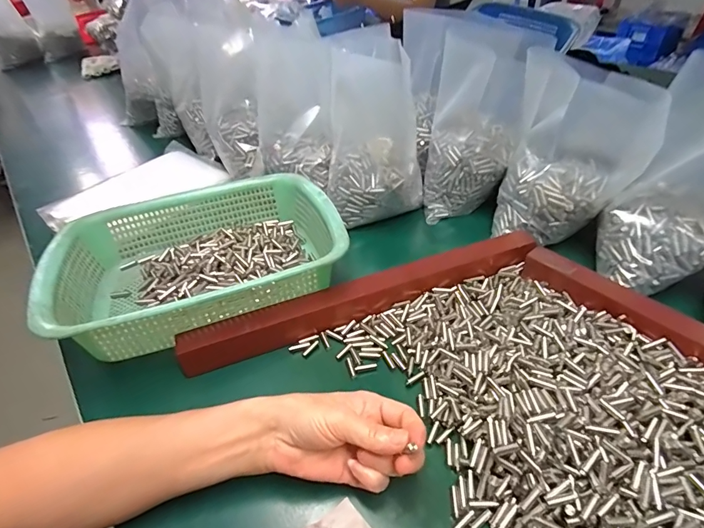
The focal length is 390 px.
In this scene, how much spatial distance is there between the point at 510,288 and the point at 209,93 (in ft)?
1.855

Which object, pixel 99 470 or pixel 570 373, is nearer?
pixel 99 470

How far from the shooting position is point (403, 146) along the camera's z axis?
518 millimetres

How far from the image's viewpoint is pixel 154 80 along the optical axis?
792 millimetres

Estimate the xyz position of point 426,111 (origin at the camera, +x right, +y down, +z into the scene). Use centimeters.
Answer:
(10.8, -22.1, 57.0)

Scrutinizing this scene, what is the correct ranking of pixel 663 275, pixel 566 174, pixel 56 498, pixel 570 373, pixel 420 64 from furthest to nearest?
pixel 420 64, pixel 566 174, pixel 663 275, pixel 570 373, pixel 56 498

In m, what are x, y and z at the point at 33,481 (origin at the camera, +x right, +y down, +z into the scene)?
(-0.214, 0.146, 0.265)

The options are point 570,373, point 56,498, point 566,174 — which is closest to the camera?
point 56,498

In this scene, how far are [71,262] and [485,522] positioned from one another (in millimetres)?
463

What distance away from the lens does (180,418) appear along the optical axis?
0.298 meters

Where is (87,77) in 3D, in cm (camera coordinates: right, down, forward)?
(-76.4, -54.1, 114.3)

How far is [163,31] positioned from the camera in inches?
26.64

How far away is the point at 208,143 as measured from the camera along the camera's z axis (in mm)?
730

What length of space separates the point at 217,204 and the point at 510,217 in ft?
1.249

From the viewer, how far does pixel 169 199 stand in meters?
0.501

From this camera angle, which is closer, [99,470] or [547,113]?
[99,470]

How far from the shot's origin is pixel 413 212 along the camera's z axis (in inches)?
22.61

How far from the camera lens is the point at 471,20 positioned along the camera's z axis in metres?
0.509

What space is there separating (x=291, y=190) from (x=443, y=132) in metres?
0.223

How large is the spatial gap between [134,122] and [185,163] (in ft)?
0.892

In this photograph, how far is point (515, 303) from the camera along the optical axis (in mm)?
415

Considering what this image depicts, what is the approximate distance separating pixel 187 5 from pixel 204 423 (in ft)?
2.620
